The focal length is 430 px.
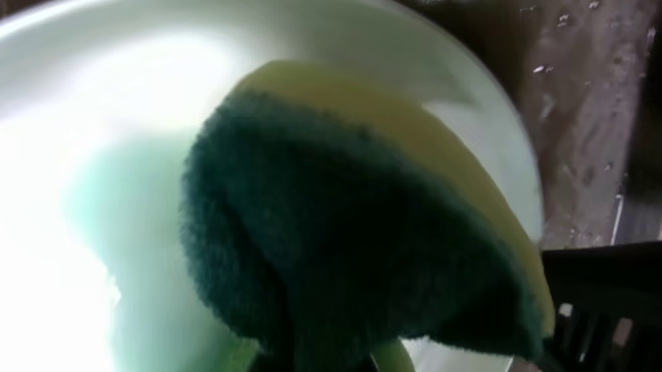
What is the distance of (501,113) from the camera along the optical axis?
0.14 m

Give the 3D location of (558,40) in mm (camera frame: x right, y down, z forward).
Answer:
(73, -46, 139)

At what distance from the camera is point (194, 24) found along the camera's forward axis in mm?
86

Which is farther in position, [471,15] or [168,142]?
[471,15]

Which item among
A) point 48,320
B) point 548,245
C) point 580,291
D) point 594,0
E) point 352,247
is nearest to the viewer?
point 352,247

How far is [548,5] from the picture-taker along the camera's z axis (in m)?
0.13

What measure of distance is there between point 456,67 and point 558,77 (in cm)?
4.6

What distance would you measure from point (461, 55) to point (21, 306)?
4.97 inches

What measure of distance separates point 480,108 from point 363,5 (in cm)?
5.3

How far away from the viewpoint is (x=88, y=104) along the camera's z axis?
8.3 cm

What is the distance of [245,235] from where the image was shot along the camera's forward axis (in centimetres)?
7.6

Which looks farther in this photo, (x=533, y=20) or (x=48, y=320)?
(x=533, y=20)

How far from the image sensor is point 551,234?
176 millimetres

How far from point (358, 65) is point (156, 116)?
0.163 ft

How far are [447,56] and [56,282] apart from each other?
0.371 ft

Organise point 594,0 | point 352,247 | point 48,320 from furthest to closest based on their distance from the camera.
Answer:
point 594,0, point 48,320, point 352,247

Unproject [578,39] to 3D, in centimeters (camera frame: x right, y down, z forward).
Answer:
(8.2, -4.8, 14.4)

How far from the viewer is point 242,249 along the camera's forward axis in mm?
76

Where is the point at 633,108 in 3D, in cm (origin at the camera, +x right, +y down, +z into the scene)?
(11.8, -3.0, 17.1)

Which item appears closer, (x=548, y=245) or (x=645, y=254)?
(x=645, y=254)

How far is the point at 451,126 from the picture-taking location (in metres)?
0.13

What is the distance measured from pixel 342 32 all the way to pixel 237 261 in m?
0.06

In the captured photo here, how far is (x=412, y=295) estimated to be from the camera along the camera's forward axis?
7.6 cm
